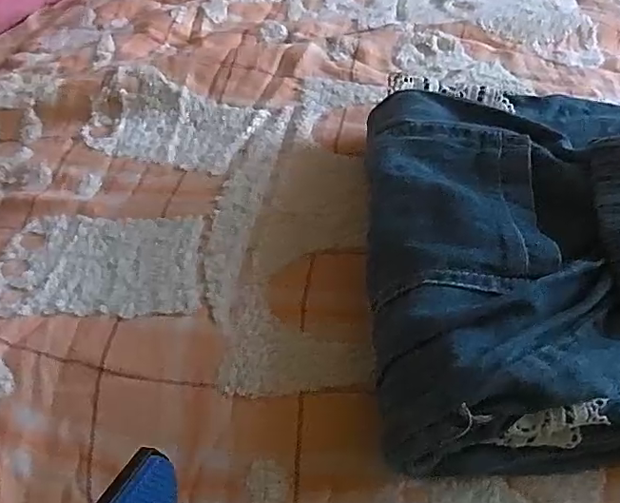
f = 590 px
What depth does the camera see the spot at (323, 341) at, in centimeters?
The spot at (323, 341) sits about 23.7 cm away.
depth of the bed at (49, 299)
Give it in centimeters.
About 25.3 cm from the camera.
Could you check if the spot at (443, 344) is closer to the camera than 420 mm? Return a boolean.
true
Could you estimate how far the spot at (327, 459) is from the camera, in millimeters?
About 203 mm from the camera.
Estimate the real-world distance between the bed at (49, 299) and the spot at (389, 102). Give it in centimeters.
19.2 cm
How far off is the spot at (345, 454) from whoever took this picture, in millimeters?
It's 204 mm away.
